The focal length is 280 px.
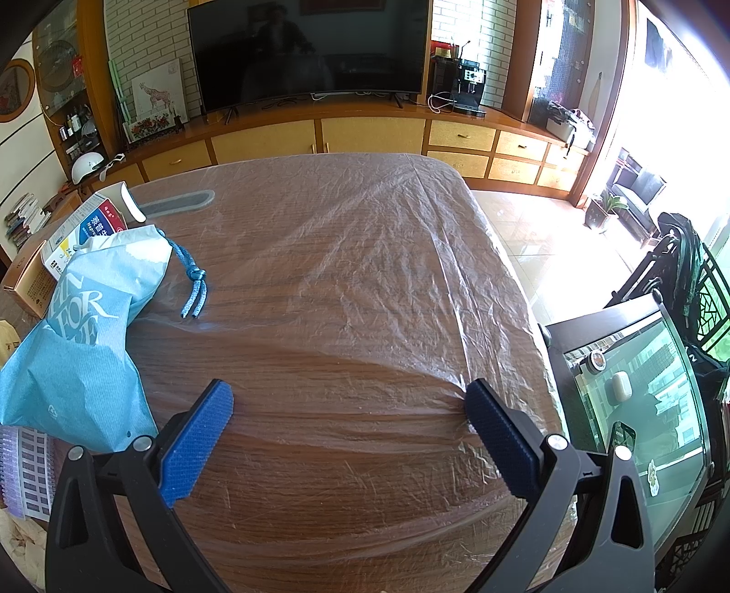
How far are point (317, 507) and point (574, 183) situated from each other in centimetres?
253.4

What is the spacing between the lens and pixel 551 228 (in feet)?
4.689

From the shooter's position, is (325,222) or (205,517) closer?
(205,517)

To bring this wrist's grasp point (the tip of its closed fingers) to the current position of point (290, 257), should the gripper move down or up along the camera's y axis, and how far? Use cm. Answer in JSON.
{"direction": "up", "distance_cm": 6.5}

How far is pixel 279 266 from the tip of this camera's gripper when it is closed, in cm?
7.5

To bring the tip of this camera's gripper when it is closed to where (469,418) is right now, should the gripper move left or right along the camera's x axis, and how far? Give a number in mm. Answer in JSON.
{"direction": "right", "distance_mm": 47}

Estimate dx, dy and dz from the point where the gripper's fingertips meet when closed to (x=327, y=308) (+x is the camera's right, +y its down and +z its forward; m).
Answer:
(-0.013, -0.036, 0.006)

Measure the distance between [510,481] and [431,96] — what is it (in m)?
1.725

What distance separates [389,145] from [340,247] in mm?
1469

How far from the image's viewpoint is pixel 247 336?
0.125 metres

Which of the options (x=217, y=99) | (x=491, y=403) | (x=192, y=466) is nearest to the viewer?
(x=192, y=466)

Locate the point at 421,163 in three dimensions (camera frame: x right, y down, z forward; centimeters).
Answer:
(6.5, -13.4, 23.0)

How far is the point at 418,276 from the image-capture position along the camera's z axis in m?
0.148

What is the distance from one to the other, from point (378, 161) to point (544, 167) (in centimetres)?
200.7

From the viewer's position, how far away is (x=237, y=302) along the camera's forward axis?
0.450 feet

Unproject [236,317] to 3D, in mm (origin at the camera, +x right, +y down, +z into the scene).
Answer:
(-57, 5, 131)

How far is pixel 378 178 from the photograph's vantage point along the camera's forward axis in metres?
0.208

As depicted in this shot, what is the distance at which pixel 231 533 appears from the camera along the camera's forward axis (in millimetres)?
74

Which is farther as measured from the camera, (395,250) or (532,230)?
(532,230)

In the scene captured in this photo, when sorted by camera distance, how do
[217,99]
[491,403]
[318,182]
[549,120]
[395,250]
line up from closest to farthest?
[491,403] → [395,250] → [318,182] → [217,99] → [549,120]

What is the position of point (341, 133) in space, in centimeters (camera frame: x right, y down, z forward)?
(-5.6, -90.4, 125.8)

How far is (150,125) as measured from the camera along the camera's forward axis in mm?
1122

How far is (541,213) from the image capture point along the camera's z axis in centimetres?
152.6

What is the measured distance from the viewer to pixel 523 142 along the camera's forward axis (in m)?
1.311

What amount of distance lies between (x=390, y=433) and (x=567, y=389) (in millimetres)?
418

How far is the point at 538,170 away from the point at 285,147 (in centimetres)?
167.8

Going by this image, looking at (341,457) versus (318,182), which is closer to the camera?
(341,457)
